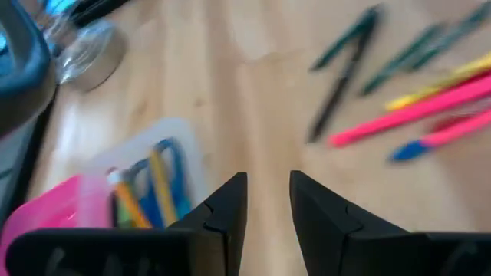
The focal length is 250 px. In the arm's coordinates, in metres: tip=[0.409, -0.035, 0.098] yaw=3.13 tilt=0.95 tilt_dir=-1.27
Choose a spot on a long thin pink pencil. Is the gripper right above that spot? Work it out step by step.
Long thin pink pencil: pixel (466, 93)
Where the gripper would land: (313, 226)
Offset right in the image ~ 0.121 m
Offset up in the image ~ 0.077 m
Image right, in the arm's axes = (cos(yaw), sin(yaw)) = (cos(3.13), sin(3.13)) = (-1.000, 0.012)
Image up, in the arm's axes = (-sin(yaw), cos(yaw)) = (-0.012, -1.000)
Move = offset right * image right + offset up * image up = 0.121 * (-1.000, 0.012) + 0.077 * (-0.012, -1.000) = (-0.122, -0.076) m
Goal = tip + move = (0.409, -0.035) + (-0.122, -0.076) = (0.287, -0.111) m
Length of the move = sqrt((-0.122)**2 + (-0.076)**2) = 0.144 m
Lined up (within 0.02 m)? 0.144 >= 0.02, so no
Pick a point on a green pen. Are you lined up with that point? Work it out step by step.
Green pen: pixel (433, 30)
Where the gripper would land: (313, 226)
Offset right in the image ~ 0.124 m
Offset up in the image ~ 0.146 m
Image right, in the arm's axes = (cos(yaw), sin(yaw)) = (cos(3.13), sin(3.13)) = (-1.000, 0.012)
Image up, in the arm's axes = (-sin(yaw), cos(yaw)) = (-0.012, -1.000)
Move = offset right * image right + offset up * image up = 0.124 * (-1.000, 0.012) + 0.146 * (-0.012, -1.000) = (-0.126, -0.145) m
Goal = tip + move = (0.409, -0.035) + (-0.126, -0.145) = (0.283, -0.180) m
Length of the move = sqrt((-0.126)**2 + (-0.145)**2) = 0.192 m
Lined up (within 0.02 m)? 0.192 >= 0.02, so no
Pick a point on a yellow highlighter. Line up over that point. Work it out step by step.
Yellow highlighter: pixel (423, 94)
Where the gripper would land: (313, 226)
Offset right in the image ~ 0.098 m
Offset up in the image ~ 0.085 m
Image right, in the arm's axes = (cos(yaw), sin(yaw)) = (cos(3.13), sin(3.13)) = (-1.000, 0.012)
Image up, in the arm's axes = (-sin(yaw), cos(yaw)) = (-0.012, -1.000)
Move = offset right * image right + offset up * image up = 0.098 * (-1.000, 0.012) + 0.085 * (-0.012, -1.000) = (-0.099, -0.084) m
Goal = tip + move = (0.409, -0.035) + (-0.099, -0.084) = (0.310, -0.119) m
Length of the move = sqrt((-0.099)**2 + (-0.084)**2) = 0.130 m
Lined up already (within 0.02 m)? 0.130 >= 0.02, so no
